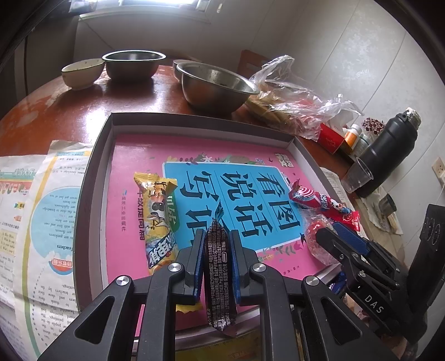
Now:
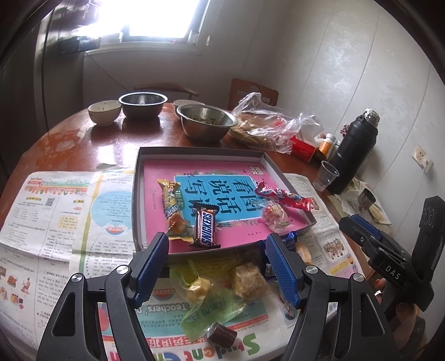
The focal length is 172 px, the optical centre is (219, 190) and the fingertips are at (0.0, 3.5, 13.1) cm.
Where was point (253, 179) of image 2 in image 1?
[283, 173]
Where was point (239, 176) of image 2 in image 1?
[264, 167]
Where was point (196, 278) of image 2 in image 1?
out of view
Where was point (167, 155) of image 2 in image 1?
[154, 128]
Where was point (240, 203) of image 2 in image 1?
[271, 216]
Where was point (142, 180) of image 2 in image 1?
[109, 169]
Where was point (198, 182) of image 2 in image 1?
[204, 175]
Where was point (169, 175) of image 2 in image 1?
[156, 161]
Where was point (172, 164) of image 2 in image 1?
[161, 142]
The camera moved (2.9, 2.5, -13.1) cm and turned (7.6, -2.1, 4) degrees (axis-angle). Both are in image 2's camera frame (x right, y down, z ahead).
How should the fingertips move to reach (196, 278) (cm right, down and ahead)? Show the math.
Same point in image 1: out of view, so can't triangulate
Depth by eye: about 17.8 cm
Right of the camera: about -2.6 cm
Down from the camera: about 10.1 cm
Offset = (right, down, depth) - fingertips = (-2.6, 10.1, 17.8) - (0.0, 3.5, 13.1) = (-2.6, 6.6, 4.7) cm
Between the fingers? no
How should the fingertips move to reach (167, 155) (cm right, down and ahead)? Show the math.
Same point in image 1: (154, 128)
Lens distortion: too large to triangulate
Depth by eye: about 33.9 cm
Right of the camera: about -10.7 cm
Down from the camera: about -7.1 cm
Offset = (right, down, depth) - fingertips = (-10.7, -7.1, 33.9) - (0.0, 3.5, 13.1) = (-10.7, -10.6, 20.8) cm
Between the fingers? no
